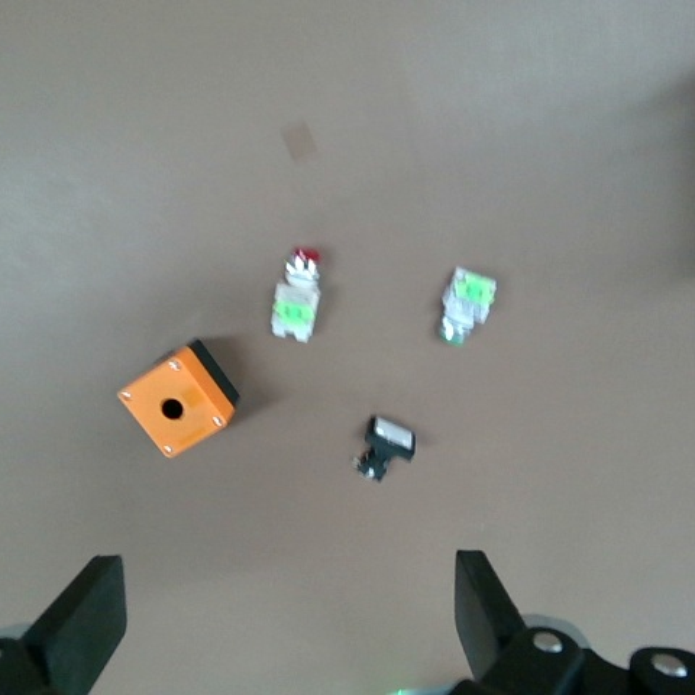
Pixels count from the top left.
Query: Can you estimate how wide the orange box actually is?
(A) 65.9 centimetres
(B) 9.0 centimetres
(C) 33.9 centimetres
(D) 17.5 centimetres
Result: B
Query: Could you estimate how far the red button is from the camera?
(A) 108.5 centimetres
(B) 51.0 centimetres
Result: B
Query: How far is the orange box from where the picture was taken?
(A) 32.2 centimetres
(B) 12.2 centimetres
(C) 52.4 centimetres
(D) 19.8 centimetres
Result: C
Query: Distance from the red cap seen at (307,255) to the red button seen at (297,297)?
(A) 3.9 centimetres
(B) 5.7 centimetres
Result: A
